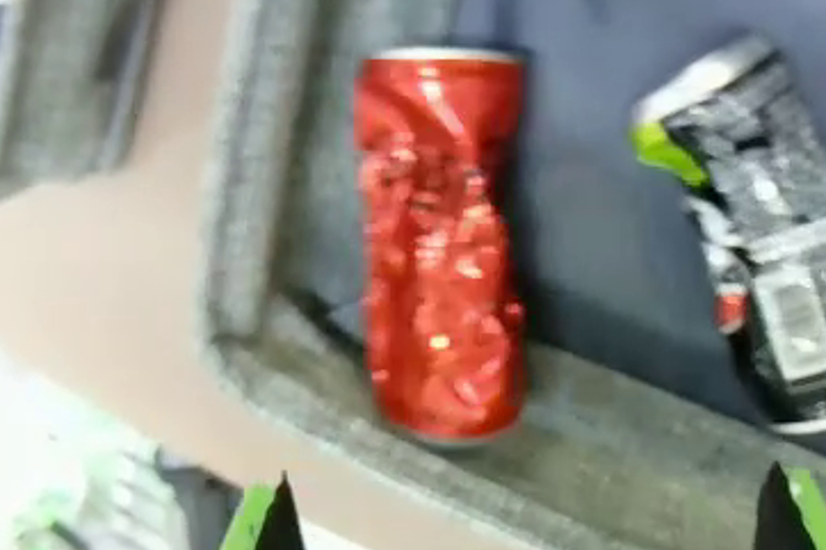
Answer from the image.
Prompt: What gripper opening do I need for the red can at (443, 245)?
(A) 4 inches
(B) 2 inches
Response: B

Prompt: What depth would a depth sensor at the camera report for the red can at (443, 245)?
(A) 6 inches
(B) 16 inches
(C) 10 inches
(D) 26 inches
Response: C

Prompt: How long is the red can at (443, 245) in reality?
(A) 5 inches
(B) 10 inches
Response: A

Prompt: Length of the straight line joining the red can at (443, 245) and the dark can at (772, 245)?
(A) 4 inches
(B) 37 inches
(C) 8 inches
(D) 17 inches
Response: A

